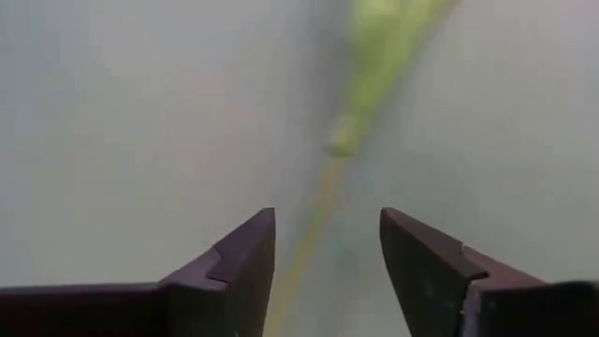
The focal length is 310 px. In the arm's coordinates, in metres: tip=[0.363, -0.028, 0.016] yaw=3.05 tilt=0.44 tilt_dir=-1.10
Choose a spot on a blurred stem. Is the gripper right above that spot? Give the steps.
Blurred stem: pixel (317, 220)
Going straight down, the gripper lands at: (342, 213)
Error right in the image ≈ -0.011 m
Error up in the image ≈ -0.003 m
Image right, in the arm's axes = (cos(yaw), sin(yaw)) = (cos(3.05), sin(3.05)) = (-0.996, 0.091)
Image up, in the arm's axes = (-sin(yaw), cos(yaw)) = (-0.091, -0.996)
Move = error right · image right + error up · image up = -0.011 · (-0.996, 0.091) + (-0.003) · (-0.091, -0.996) = (0.011, 0.002) m
New position = tip + move = (0.363, -0.028) + (0.011, 0.002) = (0.374, -0.026) m
Length of the move = √(0.011² + 0.002²) = 0.011 m
Lined up (within 0.02 m)? 0.011 < 0.02, so yes
